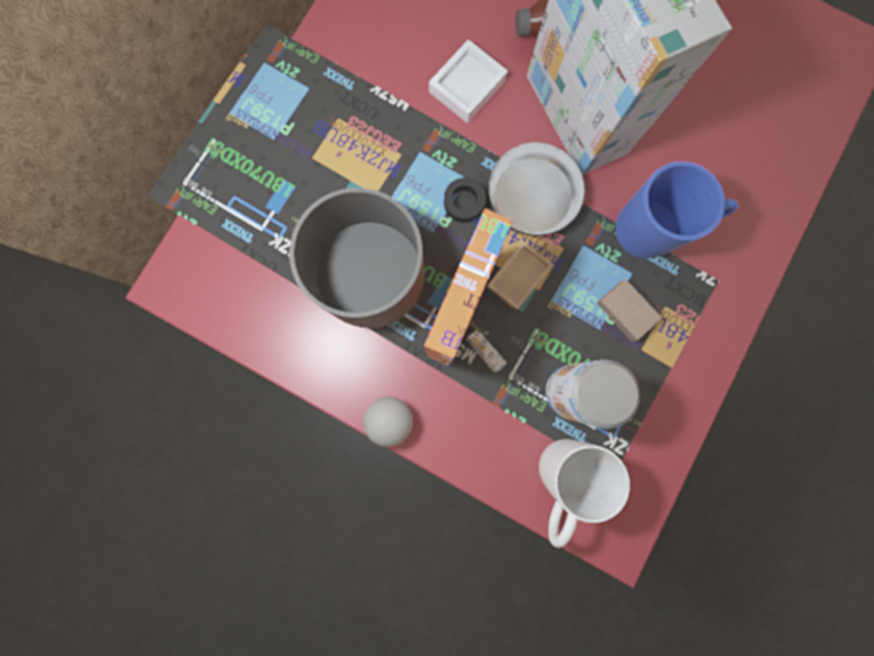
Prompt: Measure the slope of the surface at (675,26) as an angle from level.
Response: About 0 deg.

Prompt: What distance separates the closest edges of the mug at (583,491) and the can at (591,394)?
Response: About 0.020 meters.

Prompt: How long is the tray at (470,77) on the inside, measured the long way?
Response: About 0.063 meters.

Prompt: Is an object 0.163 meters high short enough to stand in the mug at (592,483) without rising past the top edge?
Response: No.

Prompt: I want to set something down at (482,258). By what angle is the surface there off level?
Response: About 0 deg.

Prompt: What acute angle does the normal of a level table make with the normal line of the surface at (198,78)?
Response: About 90 deg.

